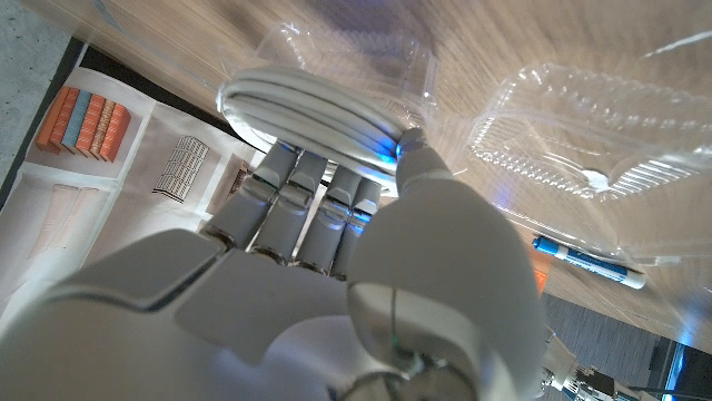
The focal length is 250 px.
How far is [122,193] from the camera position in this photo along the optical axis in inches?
20.53

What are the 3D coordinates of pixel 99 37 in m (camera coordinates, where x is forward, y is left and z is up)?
(0.414, 0.423, 0.263)

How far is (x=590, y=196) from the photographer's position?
0.680 feet

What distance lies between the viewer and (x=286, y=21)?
17.4 cm

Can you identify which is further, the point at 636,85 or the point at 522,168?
the point at 522,168

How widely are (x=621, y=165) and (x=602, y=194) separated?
4.9cm

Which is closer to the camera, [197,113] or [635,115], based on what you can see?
[635,115]

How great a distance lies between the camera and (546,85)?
0.130m

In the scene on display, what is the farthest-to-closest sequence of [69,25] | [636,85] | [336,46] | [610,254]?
[69,25] → [610,254] → [336,46] → [636,85]

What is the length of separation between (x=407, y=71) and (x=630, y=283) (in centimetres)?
39.6

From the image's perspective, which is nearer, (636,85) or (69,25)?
(636,85)

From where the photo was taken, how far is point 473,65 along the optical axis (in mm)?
139

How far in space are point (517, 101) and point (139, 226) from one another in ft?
2.189

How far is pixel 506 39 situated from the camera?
117 millimetres

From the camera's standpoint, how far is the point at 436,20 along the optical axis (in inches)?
4.90

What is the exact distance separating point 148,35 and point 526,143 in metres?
0.435

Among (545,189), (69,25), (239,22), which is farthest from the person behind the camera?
(69,25)

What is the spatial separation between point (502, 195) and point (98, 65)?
30.66 inches

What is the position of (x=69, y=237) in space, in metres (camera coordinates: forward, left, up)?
(0.492, 0.562, -0.058)

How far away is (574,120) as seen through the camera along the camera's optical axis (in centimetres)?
14.3

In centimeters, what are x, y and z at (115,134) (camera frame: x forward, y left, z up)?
(48.7, 46.7, 13.2)

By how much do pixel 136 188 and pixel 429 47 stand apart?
2.084ft

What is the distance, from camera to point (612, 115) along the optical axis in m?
0.129
